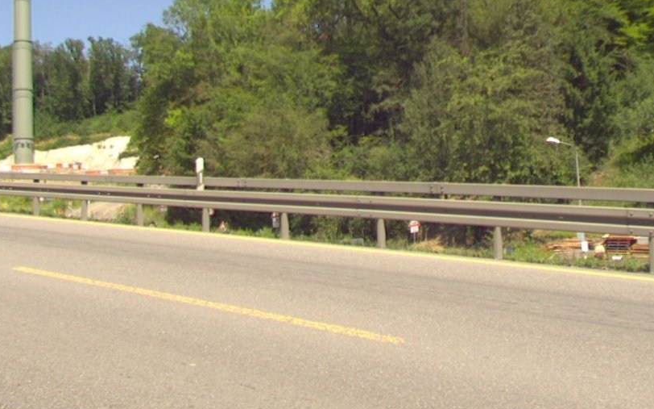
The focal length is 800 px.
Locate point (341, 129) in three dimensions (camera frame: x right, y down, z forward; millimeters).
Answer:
(1326, -6725, 73600)

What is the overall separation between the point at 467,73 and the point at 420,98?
571cm

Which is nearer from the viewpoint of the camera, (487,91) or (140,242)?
(140,242)

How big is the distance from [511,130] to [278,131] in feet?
53.2

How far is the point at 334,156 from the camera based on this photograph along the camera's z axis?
6550cm

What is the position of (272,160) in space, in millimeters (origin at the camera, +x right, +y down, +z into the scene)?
(-3707, -2935, 55215)

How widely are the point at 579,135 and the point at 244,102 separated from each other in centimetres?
2473

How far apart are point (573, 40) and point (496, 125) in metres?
7.79

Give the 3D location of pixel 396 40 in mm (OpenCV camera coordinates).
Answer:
(5437, -12394, 61846)

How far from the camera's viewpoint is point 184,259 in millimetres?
10351

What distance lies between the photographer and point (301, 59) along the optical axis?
239ft

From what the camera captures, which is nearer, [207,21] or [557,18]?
[557,18]

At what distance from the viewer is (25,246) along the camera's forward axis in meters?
12.3

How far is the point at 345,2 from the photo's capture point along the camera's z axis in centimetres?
7580

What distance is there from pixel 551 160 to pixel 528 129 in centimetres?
386

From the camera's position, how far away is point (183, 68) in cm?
7452

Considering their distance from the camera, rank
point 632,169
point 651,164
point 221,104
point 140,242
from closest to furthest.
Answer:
point 140,242 → point 632,169 → point 651,164 → point 221,104

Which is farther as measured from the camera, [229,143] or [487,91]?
[229,143]

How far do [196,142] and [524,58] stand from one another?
28.6 m

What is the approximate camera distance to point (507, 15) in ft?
186

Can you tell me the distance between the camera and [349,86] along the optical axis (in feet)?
238

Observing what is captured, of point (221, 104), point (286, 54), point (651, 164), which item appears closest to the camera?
point (651, 164)

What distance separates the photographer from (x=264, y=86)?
61248 millimetres
